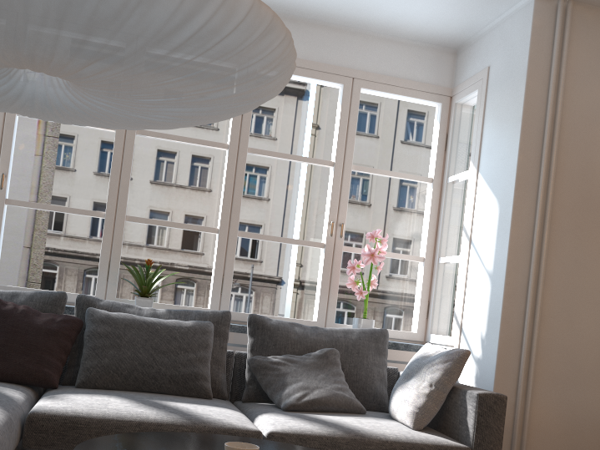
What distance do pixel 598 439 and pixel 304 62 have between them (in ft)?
9.41

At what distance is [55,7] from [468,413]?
2502mm

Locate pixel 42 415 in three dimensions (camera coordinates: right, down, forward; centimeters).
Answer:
(-101, 74, 282)

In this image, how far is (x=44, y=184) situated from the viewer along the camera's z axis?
2285 inches

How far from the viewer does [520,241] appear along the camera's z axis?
4021mm

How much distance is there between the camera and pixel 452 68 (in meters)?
5.08

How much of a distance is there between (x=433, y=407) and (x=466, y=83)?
2.30m

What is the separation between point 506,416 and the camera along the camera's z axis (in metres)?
3.91

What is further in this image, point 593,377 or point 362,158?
point 362,158

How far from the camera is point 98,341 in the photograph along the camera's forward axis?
356 cm

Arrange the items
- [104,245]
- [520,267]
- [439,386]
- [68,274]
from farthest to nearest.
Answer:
[68,274]
[104,245]
[520,267]
[439,386]

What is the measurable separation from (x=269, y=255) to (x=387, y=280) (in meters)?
9.72

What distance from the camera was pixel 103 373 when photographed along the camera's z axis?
348 cm

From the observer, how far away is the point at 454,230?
98.3 ft

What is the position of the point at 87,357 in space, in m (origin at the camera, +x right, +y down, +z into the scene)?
(-1.03, 0.64, 3.51)

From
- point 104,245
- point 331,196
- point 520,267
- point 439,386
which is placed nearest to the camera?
point 439,386

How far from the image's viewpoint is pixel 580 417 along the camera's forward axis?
13.2 feet

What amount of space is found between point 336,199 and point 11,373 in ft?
7.51

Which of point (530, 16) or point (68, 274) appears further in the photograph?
point (68, 274)

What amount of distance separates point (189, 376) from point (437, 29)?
2.70 metres

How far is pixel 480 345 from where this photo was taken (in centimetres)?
412

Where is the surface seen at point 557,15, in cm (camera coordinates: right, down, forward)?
(141, -114, 417)

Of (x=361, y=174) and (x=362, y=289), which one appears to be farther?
(x=361, y=174)
